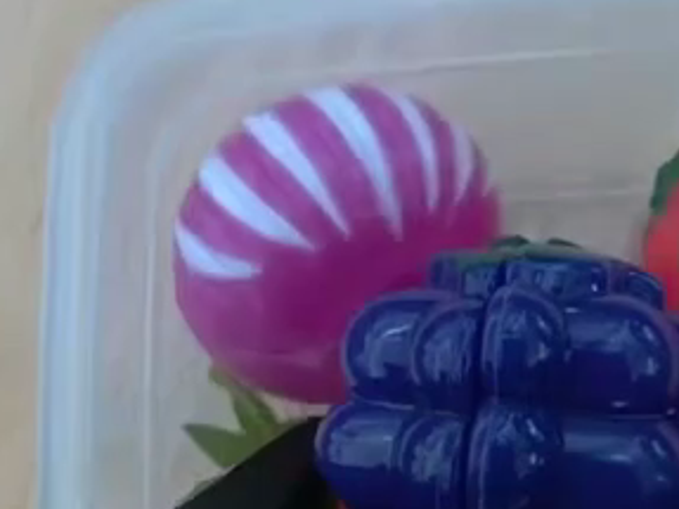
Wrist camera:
[request] Could you check which is nearer to the camera, the purple berry at column 516, row 484 or the spot at column 524, row 88?
[reply] Of the purple berry at column 516, row 484 and the spot at column 524, row 88, the one in front from the camera's view is the purple berry at column 516, row 484.
[request] Could you check which is nearer to the camera, the spot at column 282, row 29 or the spot at column 301, row 484?
[reply] Of the spot at column 282, row 29 and the spot at column 301, row 484, the one in front from the camera's view is the spot at column 301, row 484.
[request] Could you check which is nearer to the camera, the spot at column 100, row 410 or the spot at column 299, row 377?
[reply] Of the spot at column 100, row 410 and the spot at column 299, row 377, the one in front from the camera's view is the spot at column 299, row 377.
[request] Could you check which is nearer to the camera, the spot at column 204, row 237 or the spot at column 658, row 408?
[reply] Of the spot at column 204, row 237 and the spot at column 658, row 408, the one in front from the camera's view is the spot at column 658, row 408.
[request] I'd like to know the distance between the spot at column 282, row 29 and the spot at column 301, row 484. Measure in centimetres. Roughly is fine.
[reply] distance from the spot at column 282, row 29 to the spot at column 301, row 484 is roughly 12 cm
